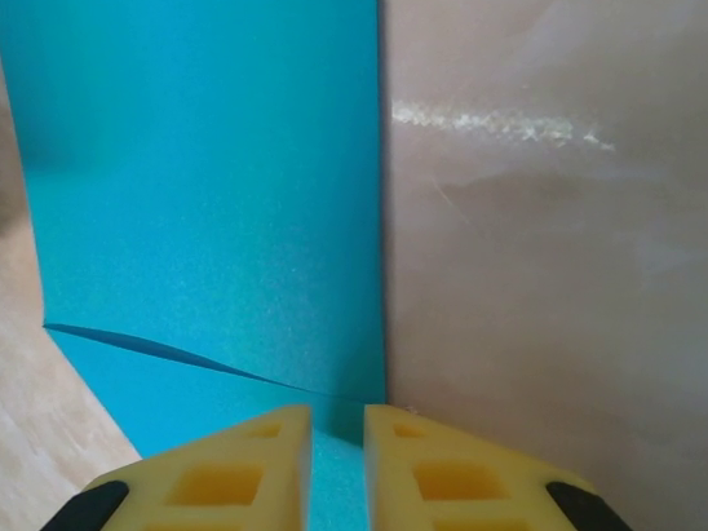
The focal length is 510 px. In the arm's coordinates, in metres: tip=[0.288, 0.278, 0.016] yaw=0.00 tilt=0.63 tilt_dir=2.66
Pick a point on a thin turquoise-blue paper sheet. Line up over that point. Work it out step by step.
Thin turquoise-blue paper sheet: at (190, 66)
Spot straight below the gripper: (358, 412)
Gap right in the picture ≈ -0.038 m
Gap up in the picture ≈ 0.068 m
Picture right, in the arm's axes = (cos(yaw), sin(yaw)) = (cos(0.00), sin(0.00)) = (1.000, 0.000)
Picture up, in the arm's axes = (-sin(yaw), cos(yaw)) = (0.000, 1.000)
Move = gap right × picture right + gap up × picture up = -0.038 × (1.000, 0.000) + 0.068 × (0.000, 1.000) = (-0.038, 0.068) m
New position = tip + move = (0.288, 0.278) + (-0.038, 0.068) = (0.250, 0.346) m
Distance to move = √((-0.038)² + 0.068²) = 0.078 m
Already lined up (within 0.02 m)? 0.078 ≥ 0.02, so no
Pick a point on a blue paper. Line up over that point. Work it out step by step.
Blue paper: at (168, 405)
Spot straight below the gripper: (358, 412)
Gap right in the picture ≈ -0.058 m
Gap up in the picture ≈ -0.016 m
Picture right, in the arm's axes = (cos(yaw), sin(yaw)) = (cos(0.00), sin(0.00)) = (1.000, 0.000)
Picture up, in the arm's axes = (-sin(yaw), cos(yaw)) = (0.000, 1.000)
Move = gap right × picture right + gap up × picture up = -0.058 × (1.000, 0.000) + (-0.016) × (0.000, 1.000) = (-0.058, -0.016) m
New position = tip + move = (0.288, 0.278) + (-0.058, -0.016) = (0.230, 0.262) m
Distance to move = √((-0.058)² + (-0.016)²) = 0.060 m
Already lined up (within 0.02 m)? 0.060 ≥ 0.02, so no
